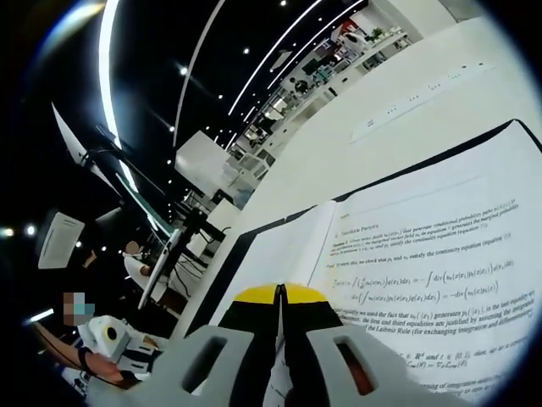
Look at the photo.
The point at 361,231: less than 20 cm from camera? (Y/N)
Y
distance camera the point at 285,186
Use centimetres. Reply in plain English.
The point at 285,186 has a depth from the camera of 37.0 cm.
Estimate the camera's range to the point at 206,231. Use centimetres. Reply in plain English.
The distance between the lens and the point at 206,231 is 58.1 cm.
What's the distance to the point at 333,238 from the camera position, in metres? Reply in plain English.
The depth of the point at 333,238 is 0.135 m.
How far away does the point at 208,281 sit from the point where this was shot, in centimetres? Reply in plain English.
The camera is separated from the point at 208,281 by 37.7 cm.
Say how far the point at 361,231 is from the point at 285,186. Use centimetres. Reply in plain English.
The distance separating the point at 361,231 and the point at 285,186 is roughly 26.6 cm.
